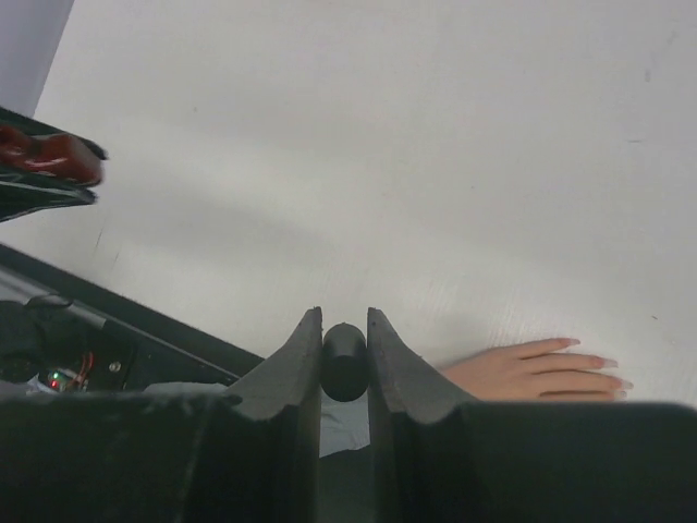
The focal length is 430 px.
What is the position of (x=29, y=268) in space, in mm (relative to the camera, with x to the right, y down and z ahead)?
(-468, 2, 615)

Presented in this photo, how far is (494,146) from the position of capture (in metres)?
0.46

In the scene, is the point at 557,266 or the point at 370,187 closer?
the point at 557,266

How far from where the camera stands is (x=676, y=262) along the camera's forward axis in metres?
0.40

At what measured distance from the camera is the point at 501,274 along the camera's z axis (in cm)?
44.1

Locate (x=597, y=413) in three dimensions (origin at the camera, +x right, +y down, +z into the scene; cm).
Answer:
(2.0, 1.2, 3.3)

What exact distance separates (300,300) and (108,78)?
0.45m

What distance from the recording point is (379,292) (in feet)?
1.56

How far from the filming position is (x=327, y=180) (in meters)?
0.51

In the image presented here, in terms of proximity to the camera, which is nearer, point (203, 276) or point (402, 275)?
point (402, 275)

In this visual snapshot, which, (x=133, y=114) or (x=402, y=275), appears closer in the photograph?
(x=402, y=275)

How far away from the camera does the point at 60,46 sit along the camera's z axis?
0.66 metres

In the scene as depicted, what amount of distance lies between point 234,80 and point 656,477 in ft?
2.02

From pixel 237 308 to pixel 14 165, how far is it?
351 mm

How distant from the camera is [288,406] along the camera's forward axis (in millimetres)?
68

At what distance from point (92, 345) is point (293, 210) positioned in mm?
327

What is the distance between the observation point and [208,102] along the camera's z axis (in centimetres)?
56.6
